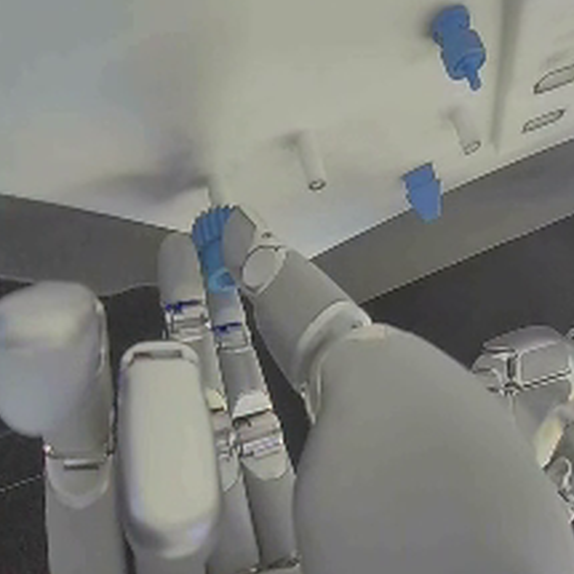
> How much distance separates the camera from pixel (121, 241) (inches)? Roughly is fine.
7 in
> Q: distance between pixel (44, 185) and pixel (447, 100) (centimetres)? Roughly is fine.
17 cm
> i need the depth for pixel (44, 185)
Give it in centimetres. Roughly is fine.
12 cm
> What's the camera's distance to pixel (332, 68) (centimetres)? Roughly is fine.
12 cm
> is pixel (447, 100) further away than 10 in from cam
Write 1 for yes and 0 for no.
0
